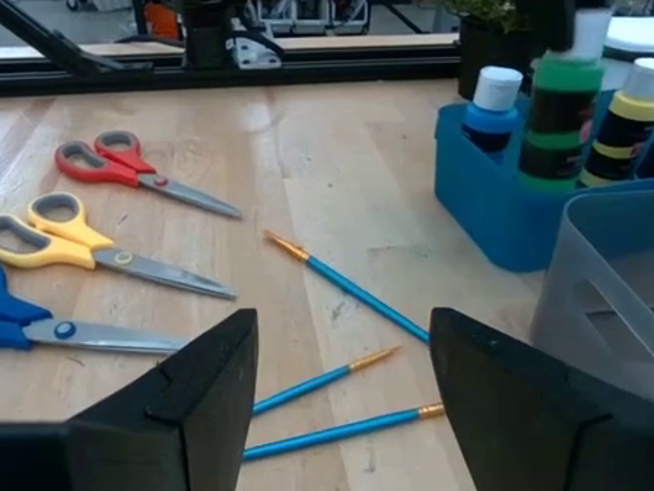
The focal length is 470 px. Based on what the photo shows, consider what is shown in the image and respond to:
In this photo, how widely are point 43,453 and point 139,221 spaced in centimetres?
33.3

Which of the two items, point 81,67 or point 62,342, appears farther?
point 81,67

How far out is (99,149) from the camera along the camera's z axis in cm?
40.3

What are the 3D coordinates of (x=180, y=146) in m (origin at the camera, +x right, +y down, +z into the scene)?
(-0.138, -0.092, 0.434)

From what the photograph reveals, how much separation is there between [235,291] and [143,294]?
57mm

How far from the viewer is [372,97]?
540mm

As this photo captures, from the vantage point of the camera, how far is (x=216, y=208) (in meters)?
0.354

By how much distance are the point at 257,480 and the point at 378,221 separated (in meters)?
0.206

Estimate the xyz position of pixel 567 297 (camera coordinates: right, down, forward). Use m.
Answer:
(0.114, 0.025, 0.233)

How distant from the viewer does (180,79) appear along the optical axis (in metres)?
0.533

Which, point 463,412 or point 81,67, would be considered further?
point 81,67

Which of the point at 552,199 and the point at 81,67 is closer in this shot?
the point at 552,199

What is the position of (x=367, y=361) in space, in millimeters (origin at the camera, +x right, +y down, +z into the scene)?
(21, 62, 254)

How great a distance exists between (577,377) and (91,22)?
357.3 cm

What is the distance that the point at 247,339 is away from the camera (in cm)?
8.9

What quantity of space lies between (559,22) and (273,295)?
0.212 m

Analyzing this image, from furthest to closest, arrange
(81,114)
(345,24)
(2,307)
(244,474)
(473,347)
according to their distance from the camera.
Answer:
(345,24)
(81,114)
(2,307)
(244,474)
(473,347)

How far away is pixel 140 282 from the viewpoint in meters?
0.293

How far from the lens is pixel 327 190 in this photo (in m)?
0.387

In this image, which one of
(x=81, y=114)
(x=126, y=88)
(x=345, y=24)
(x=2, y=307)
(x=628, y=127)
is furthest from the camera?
(x=345, y=24)

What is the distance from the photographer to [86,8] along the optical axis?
3.174m

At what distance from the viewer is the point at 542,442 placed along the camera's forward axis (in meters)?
0.067

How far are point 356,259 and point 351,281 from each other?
0.090ft
